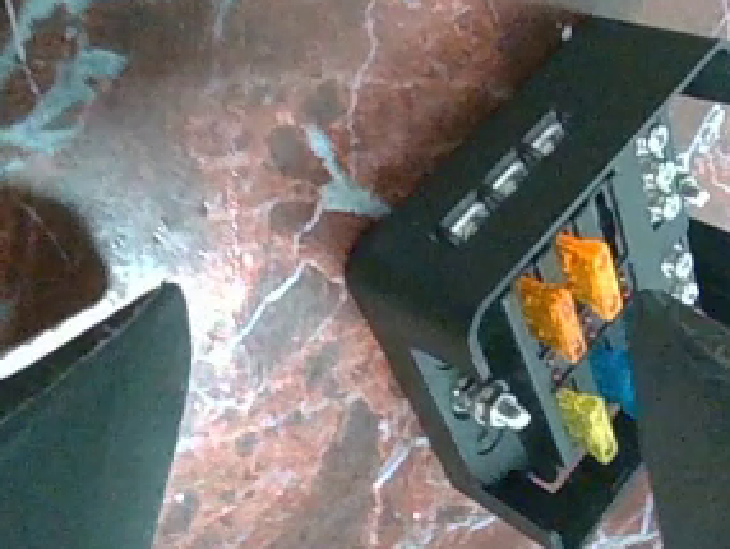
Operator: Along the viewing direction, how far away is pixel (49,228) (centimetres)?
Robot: 14.6 cm
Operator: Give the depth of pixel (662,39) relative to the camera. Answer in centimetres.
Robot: 19.9 cm
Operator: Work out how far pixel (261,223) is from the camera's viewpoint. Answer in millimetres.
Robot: 172 mm
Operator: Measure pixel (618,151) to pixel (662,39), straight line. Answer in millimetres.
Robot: 34 mm
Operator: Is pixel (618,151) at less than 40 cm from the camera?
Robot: Yes
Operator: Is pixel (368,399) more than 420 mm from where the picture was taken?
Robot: No
